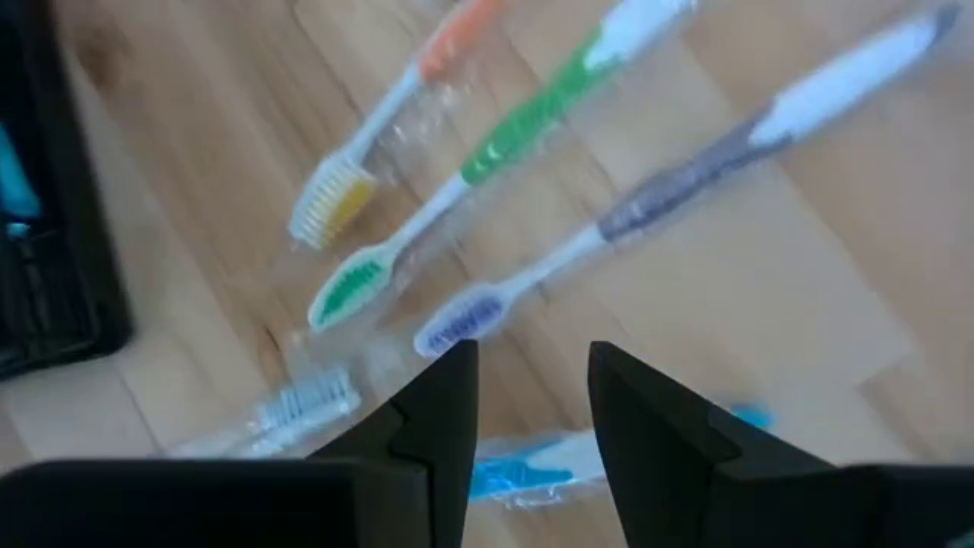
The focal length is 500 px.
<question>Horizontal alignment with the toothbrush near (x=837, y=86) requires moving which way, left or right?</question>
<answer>right</answer>
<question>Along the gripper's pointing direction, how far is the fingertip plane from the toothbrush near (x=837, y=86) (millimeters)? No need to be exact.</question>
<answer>59 mm</answer>
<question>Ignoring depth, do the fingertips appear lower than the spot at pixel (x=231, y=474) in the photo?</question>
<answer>no</answer>
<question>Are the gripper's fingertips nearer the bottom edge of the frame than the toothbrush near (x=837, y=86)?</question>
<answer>yes</answer>
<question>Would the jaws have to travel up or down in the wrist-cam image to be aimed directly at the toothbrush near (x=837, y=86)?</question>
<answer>up</answer>
